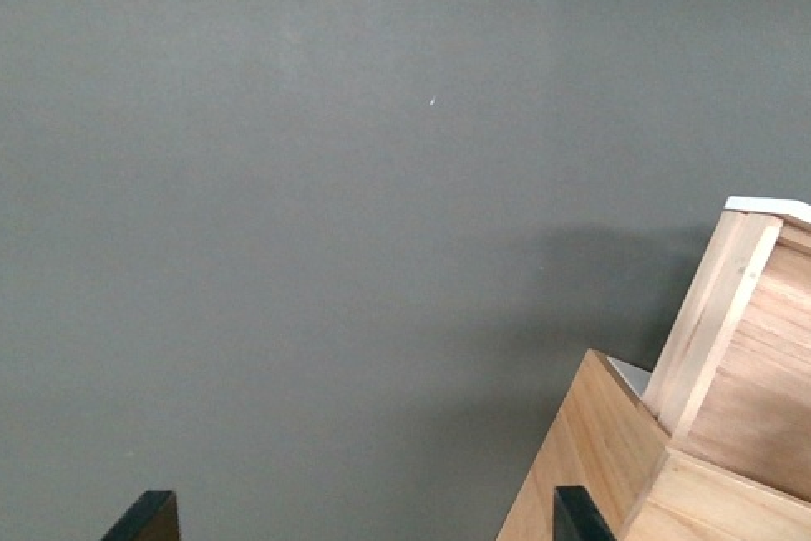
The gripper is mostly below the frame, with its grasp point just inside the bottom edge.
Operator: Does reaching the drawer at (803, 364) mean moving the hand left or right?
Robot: Right
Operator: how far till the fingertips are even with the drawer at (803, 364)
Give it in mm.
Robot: 270 mm
